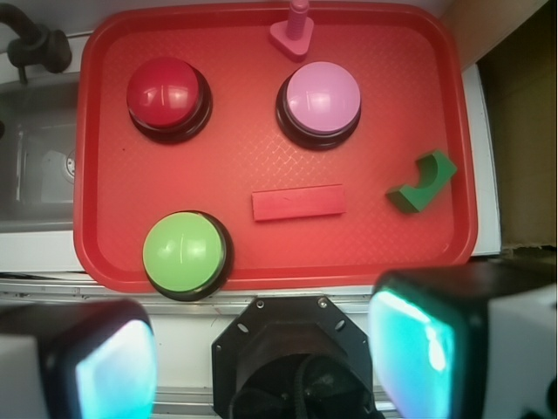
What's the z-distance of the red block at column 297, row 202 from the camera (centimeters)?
29 centimeters.
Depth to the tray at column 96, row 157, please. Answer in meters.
0.30 meters.
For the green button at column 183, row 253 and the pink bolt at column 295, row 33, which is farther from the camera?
The pink bolt.
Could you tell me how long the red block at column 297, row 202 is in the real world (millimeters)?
92 millimeters.
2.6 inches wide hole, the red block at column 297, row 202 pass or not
Yes.
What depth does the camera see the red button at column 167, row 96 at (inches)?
11 inches.
